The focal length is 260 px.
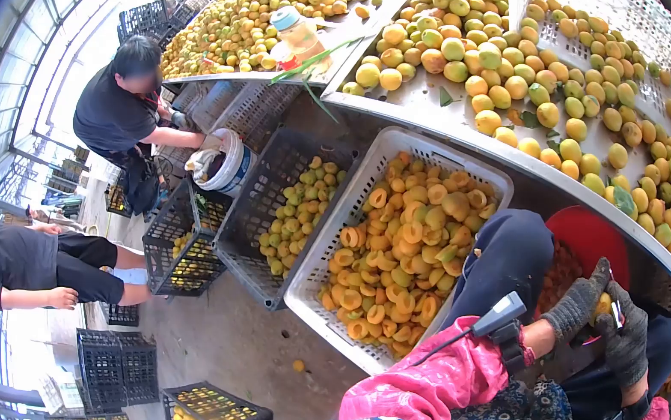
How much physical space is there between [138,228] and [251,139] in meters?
1.678

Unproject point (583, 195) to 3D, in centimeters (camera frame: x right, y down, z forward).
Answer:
(37.4, -3.3, 26.5)

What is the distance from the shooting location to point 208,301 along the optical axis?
1.136 meters

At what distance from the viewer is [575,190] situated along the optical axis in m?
0.271

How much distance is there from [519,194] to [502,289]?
641 millimetres

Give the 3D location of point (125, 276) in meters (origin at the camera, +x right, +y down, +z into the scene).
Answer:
(-1.474, 0.423, 1.363)

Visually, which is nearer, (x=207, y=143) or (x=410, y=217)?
(x=410, y=217)

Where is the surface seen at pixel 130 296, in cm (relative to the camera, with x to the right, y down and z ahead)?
(-109.3, 42.8, 102.5)

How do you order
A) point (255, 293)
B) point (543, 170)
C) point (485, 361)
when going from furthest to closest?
point (255, 293)
point (543, 170)
point (485, 361)

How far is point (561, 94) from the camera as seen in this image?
0.352 meters

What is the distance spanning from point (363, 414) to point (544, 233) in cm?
29.0

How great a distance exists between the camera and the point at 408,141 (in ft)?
2.106

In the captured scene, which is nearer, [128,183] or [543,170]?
[543,170]

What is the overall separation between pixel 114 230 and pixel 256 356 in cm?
286.5

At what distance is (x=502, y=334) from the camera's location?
222 millimetres

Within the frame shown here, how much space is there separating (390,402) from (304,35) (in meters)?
0.708

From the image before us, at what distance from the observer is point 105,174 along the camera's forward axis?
169.4 cm

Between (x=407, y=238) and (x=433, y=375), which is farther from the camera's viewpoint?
(x=407, y=238)

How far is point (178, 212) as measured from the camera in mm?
1266

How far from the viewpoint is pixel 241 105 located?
1079mm

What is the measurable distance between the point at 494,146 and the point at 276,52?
0.546 meters

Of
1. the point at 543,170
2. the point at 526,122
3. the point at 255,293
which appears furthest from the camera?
the point at 255,293

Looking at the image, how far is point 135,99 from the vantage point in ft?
2.653
